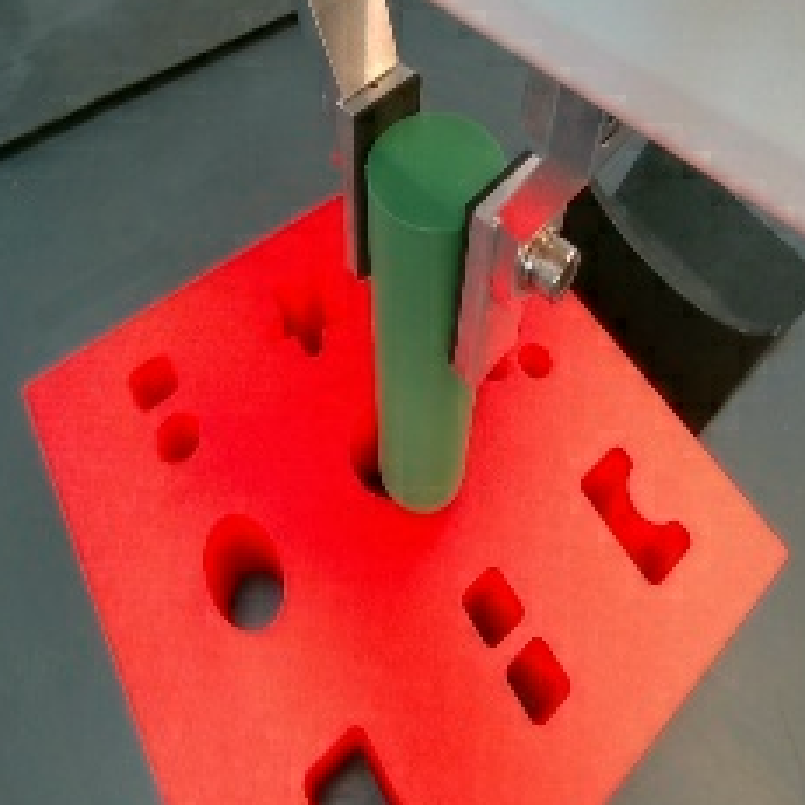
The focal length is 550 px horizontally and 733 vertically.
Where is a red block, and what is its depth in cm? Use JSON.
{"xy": [204, 708], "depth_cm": 18.3}
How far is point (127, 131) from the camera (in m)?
0.37
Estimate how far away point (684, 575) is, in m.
0.21
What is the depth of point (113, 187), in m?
0.35
